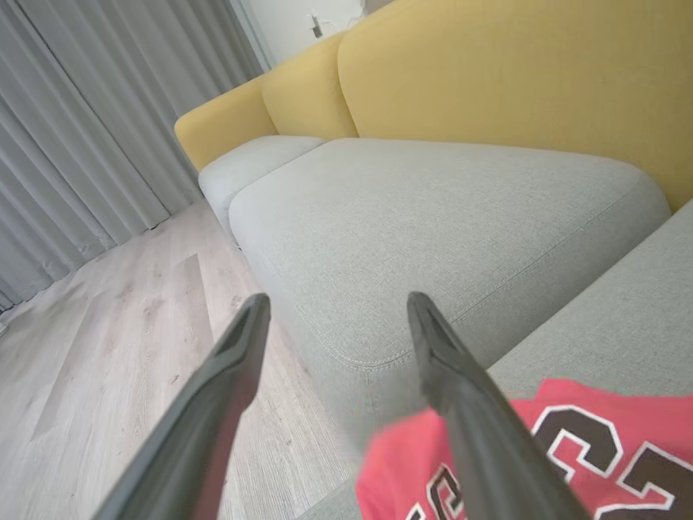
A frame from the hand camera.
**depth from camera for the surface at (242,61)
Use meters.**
about 3.001 m

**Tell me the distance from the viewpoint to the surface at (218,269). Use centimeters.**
about 167.7 cm

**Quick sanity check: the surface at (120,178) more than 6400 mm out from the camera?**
no

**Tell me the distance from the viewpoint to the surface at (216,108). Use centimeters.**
about 224.0 cm

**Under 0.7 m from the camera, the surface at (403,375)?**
yes

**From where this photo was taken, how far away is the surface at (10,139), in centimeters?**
about 249.0 cm

